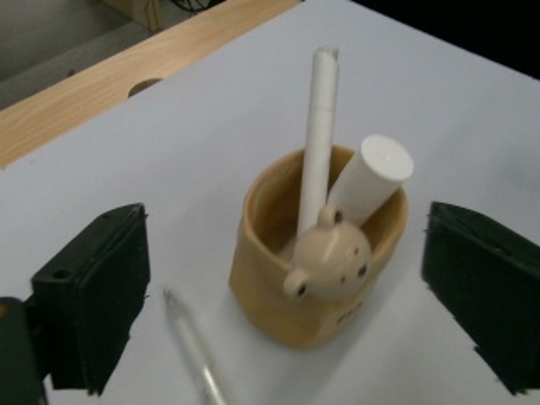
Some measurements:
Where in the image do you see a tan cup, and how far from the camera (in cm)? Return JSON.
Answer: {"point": [272, 292], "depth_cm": 17}
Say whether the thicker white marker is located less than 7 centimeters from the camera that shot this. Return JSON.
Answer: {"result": false}
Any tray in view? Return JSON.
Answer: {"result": false}
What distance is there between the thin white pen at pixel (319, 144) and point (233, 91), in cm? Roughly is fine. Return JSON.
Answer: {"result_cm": 18}
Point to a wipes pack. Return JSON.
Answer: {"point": null}
